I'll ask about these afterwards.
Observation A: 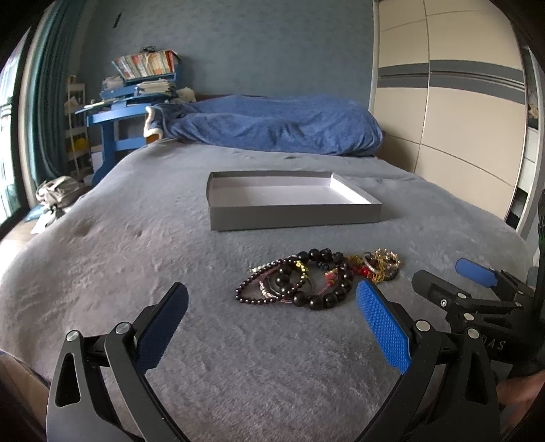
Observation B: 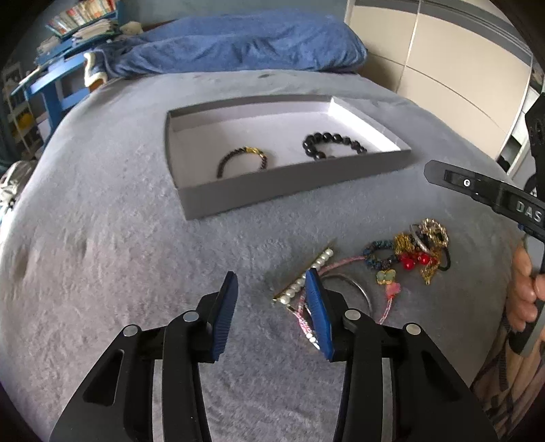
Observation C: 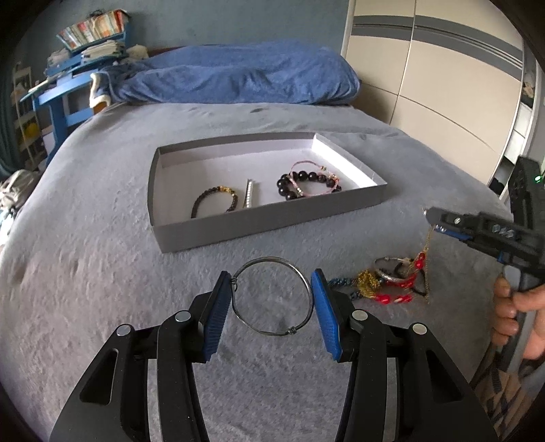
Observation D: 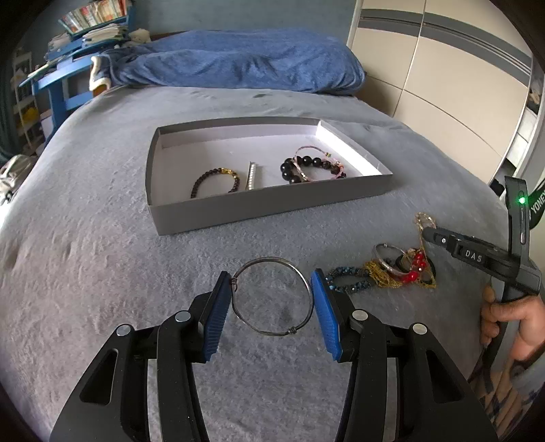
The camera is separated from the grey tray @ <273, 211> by 20.1 cm.
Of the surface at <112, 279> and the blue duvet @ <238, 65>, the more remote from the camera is the blue duvet @ <238, 65>.
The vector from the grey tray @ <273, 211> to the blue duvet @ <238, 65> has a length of 91.6 cm.
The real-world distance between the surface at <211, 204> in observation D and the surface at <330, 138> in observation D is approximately 28.0 cm.
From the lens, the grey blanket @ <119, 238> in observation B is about 14.7 cm away.
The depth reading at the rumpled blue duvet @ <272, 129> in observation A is 106.3 cm.
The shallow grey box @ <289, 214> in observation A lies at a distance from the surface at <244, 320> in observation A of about 17.1 cm.
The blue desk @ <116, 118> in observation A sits 112.6 cm from the camera.
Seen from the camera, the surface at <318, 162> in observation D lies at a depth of 28.0 cm.
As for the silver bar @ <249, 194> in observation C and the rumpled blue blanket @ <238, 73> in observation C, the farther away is the rumpled blue blanket.
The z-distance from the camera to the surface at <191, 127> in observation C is 45.6 cm.
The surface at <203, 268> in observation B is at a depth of 14.0 cm.
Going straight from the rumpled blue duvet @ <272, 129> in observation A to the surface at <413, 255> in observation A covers 100.4 cm.
